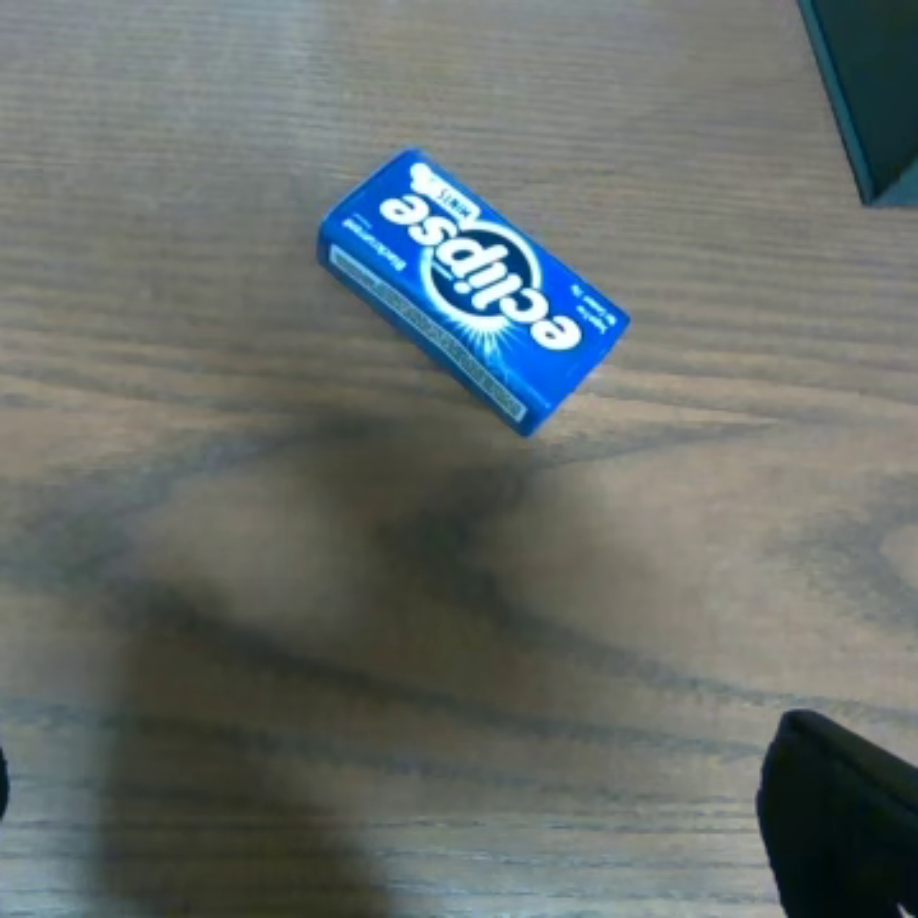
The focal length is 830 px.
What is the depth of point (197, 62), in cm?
25.8
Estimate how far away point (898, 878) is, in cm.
6.9
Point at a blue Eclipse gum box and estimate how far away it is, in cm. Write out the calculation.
Pixel: (462, 281)
Edges: (357, 190), (580, 380)
Apparent span = sqrt((580 - 357)^2 + (380 - 190)^2) = 293 px
True span: about 7.6 cm
Depth = focal length * true span / apparent span = 830 * 7.6 / 293 = 21.5 cm
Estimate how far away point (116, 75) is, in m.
0.254
